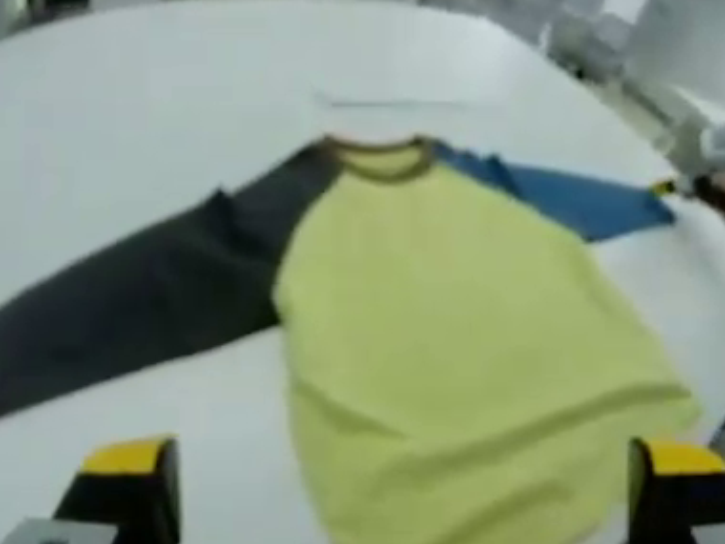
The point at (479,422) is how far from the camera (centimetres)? Approximately 25.8 cm.
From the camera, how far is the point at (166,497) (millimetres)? Approximately 74 mm.
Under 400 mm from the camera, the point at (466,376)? Yes.
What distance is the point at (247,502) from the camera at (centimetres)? Approximately 20.4 cm.
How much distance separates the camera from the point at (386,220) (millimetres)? Approximately 373 mm.
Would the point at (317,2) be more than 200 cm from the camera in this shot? No.
